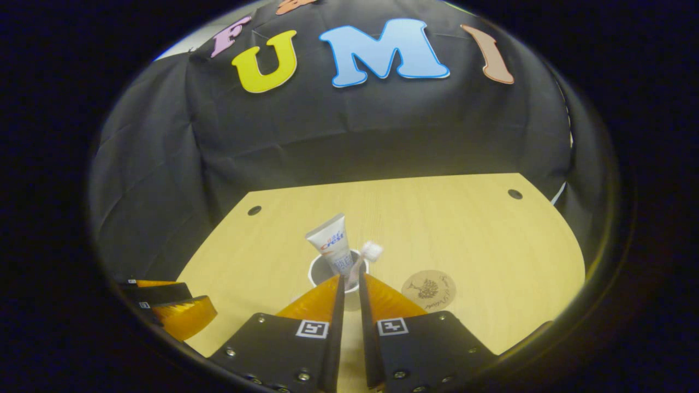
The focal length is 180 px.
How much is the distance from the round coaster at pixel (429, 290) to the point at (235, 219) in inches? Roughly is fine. 25 in
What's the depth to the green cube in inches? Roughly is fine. not found
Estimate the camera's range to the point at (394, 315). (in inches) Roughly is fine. 3 in
